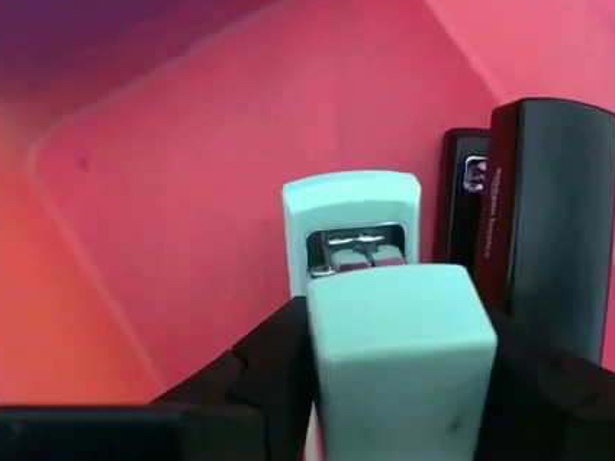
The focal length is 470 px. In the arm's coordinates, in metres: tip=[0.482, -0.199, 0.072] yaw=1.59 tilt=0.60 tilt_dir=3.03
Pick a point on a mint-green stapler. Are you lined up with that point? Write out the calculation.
Mint-green stapler: at (364, 305)
Spot straight below the gripper: (377, 308)
Offset right in the image ~ -0.007 m
Offset up in the image ~ -0.002 m
Image right, in the arm's axes = (cos(yaw), sin(yaw)) = (cos(1.59), sin(1.59)) = (-0.019, 1.000)
Image up, in the arm's axes = (-sin(yaw), cos(yaw)) = (-1.000, -0.019)
Move = offset right * image right + offset up * image up = -0.007 * (-0.019, 1.000) + (-0.002) * (-1.000, -0.019) = (0.002, -0.007) m
Goal = tip + move = (0.482, -0.199) + (0.002, -0.007) = (0.484, -0.206) m
Length of the move = sqrt(0.002**2 + (-0.007)**2) = 0.007 m
Lined up (within 0.02 m)? 0.007 < 0.02, so yes
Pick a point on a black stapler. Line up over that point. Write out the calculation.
Black stapler: at (547, 202)
Spot straight below the gripper: (377, 308)
Offset right in the image ~ 0.049 m
Offset up in the image ~ 0.029 m
Image right, in the arm's axes = (cos(yaw), sin(yaw)) = (cos(1.59), sin(1.59)) = (-0.019, 1.000)
Image up, in the arm's axes = (-sin(yaw), cos(yaw)) = (-1.000, -0.019)
Move = offset right * image right + offset up * image up = 0.049 * (-0.019, 1.000) + 0.029 * (-1.000, -0.019) = (-0.030, 0.048) m
Goal = tip + move = (0.482, -0.199) + (-0.030, 0.048) = (0.452, -0.151) m
Length of the move = sqrt((-0.030)**2 + 0.048**2) = 0.057 m
Lined up before moving (within 0.02 m)? 0.057 >= 0.02, so no
